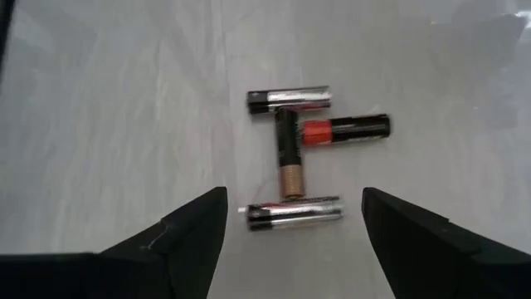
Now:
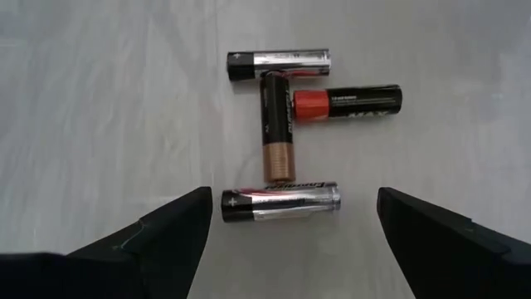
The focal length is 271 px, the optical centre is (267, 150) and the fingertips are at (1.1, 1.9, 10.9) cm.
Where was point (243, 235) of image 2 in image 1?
[262, 242]
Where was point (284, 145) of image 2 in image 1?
[296, 167]
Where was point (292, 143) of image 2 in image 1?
[301, 165]
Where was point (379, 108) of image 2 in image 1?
[372, 133]
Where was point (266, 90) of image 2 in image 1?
[280, 122]
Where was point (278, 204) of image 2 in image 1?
[292, 215]
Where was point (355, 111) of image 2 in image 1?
[353, 137]
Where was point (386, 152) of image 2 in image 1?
[380, 169]
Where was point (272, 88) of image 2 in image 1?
[284, 120]
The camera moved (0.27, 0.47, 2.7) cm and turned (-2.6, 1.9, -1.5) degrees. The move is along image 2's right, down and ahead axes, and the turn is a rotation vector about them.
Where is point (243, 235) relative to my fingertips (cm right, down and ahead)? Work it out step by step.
Same point in image 1: (262, 242)
Lens distortion: small
Without the rotation = (262, 242) rotated by (2.6, -1.9, 1.5) degrees = (251, 228)
Parallax in x = 251 - 243 = 8 px, too small to triangulate
Estimated depth ≈ 11.7 cm
Right of the camera = (x - centre x) · depth / focal length = (243 - 267) · 11.7 / 271 = -1.0 cm
Down from the camera = (y - centre y) · depth / focal length = (235 - 150) · 11.7 / 271 = 3.7 cm
Offset = (right, down, depth) - fingertips = (-1.0, 3.7, 11.7) - (1.1, 1.9, 10.9) = (-2.1, 1.8, 0.8) cm
Between the fingers? no
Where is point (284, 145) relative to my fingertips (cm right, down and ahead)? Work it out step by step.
Same point in image 1: (296, 167)
Lens distortion: small
Without the rotation = (296, 167) rotated by (2.6, -1.9, 1.5) degrees = (287, 155)
Parallax in y = 155 - 145 = 10 px
Pixels from centre = 155 - 150 = 5 px
Depth = (focal length · move down - pixels from centre · move ahead) / parallax = (271 · 0.47 - 5 · 2.7) / 10 = (127.37 - 13.5) / 10 = 113.87 / 10 = 11.4 cm
Right of the camera = (x - centre x) · depth / focal length = (284 - 267) · 11.4 / 271 = 0.7 cm
Down from the camera = (y - centre y) · depth / focal length = (145 - 150) · 11.4 / 271 = -0.2 cm
Offset = (right, down, depth) - fingertips = (0.7, -0.2, 11.4) - (1.1, 1.9, 10.9) = (-0.4, -2.1, 0.5) cm
Between the fingers? maybe
